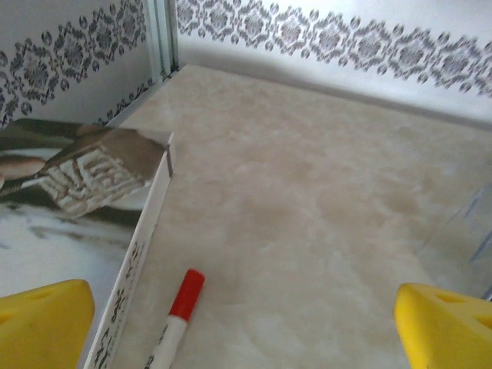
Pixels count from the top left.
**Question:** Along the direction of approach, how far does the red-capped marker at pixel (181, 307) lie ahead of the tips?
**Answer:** Approximately 9.0 cm.

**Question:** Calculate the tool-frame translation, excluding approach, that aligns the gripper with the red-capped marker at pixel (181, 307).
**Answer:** 4.5 cm left, 10.4 cm down.

